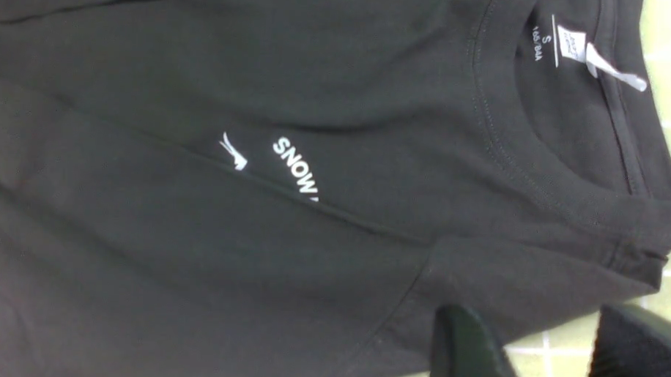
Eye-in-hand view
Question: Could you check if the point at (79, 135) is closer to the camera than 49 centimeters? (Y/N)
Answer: Y

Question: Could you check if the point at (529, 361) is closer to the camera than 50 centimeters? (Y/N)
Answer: Y

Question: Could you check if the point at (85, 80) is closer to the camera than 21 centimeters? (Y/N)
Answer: N

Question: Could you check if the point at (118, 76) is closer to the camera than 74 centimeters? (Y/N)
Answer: Y

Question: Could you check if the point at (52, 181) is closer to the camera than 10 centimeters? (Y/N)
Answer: N

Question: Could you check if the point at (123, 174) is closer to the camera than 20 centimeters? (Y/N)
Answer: N

